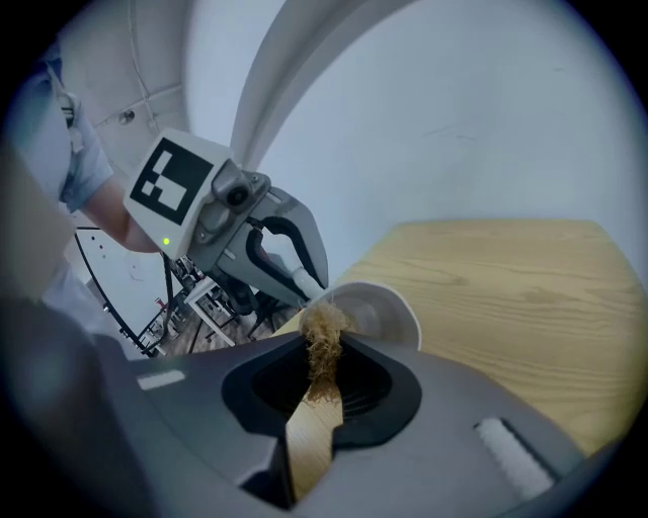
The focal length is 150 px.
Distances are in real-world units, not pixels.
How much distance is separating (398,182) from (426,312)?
1.303 ft

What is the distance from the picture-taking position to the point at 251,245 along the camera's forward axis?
0.136 meters

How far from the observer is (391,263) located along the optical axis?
33.0 centimetres

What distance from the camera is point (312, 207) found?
807 mm

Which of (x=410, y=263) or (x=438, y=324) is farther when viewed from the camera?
(x=410, y=263)

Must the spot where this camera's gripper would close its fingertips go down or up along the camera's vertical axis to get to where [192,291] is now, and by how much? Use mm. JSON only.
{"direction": "down", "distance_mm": 321}

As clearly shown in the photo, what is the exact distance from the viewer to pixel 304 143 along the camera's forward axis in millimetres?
564

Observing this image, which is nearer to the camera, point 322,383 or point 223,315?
point 322,383

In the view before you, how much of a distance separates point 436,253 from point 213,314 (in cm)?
292.3

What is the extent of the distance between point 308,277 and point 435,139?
17.72 inches

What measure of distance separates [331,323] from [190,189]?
14.2cm

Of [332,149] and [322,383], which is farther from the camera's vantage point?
[332,149]

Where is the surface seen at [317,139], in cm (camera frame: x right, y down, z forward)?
(-3.2, -45.7, 51.0)

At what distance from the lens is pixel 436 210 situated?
390mm

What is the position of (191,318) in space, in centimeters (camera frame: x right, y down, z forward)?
(-290.1, 134.2, 256.2)

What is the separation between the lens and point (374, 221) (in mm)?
582

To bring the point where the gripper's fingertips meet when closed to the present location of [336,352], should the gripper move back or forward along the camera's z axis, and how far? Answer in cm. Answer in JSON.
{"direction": "back", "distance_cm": 1.9}

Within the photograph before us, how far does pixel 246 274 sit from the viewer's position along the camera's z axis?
0.130 meters

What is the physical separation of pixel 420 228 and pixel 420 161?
19.1 cm

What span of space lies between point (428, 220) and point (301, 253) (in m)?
0.462

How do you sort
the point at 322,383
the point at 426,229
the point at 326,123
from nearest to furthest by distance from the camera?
the point at 322,383 < the point at 426,229 < the point at 326,123

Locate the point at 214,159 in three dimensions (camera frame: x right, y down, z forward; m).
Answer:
(-0.085, -0.074, 0.089)

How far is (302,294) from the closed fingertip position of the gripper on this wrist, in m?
0.042

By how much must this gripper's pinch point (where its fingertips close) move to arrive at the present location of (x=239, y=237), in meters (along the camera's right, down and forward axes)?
(-0.071, -0.070, 0.021)

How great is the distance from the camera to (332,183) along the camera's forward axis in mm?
608

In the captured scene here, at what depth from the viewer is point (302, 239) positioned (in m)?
0.140

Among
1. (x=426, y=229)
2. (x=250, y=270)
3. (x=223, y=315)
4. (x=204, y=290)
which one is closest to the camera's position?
(x=250, y=270)
